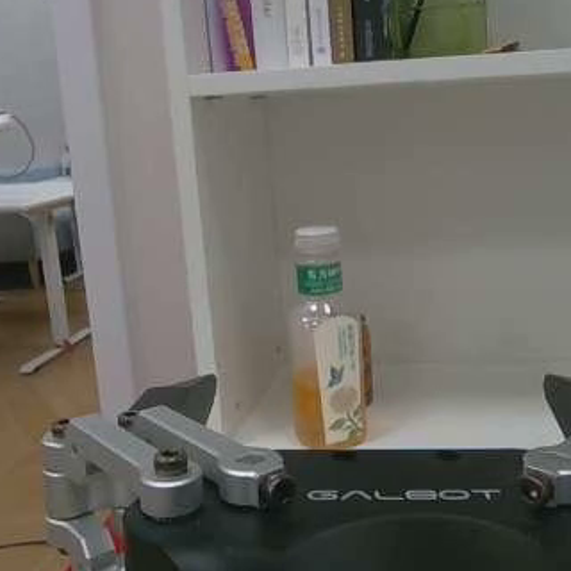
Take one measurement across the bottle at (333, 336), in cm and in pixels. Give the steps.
Real size ≈ 6.5 cm
Edge pixels: (289, 339), (360, 335)
Apparent size = √((360 - 289)² + (339 - 335)²) = 71 px
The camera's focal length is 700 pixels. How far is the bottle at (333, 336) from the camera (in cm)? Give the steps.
Distance = focal length · real size / apparent size = 700 · 6.5 / 71 = 64.1 cm
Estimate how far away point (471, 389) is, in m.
0.76
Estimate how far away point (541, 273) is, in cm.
81.4
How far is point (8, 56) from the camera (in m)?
5.18
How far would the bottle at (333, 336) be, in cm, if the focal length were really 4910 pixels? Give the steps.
Distance = focal length · real size / apparent size = 4910 · 6.5 / 71 = 449.5 cm
